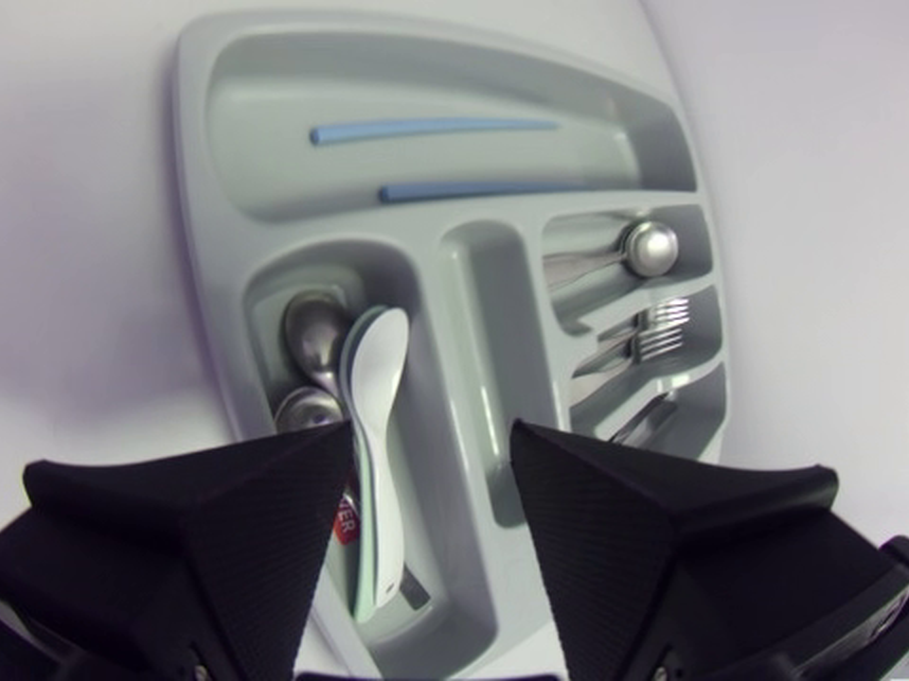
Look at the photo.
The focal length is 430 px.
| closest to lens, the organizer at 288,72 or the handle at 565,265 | organizer |
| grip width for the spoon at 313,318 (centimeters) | 2.1 |
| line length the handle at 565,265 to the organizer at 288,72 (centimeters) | 19.0 |
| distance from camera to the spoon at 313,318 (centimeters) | 14.9 |
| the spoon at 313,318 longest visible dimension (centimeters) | 3.0 |
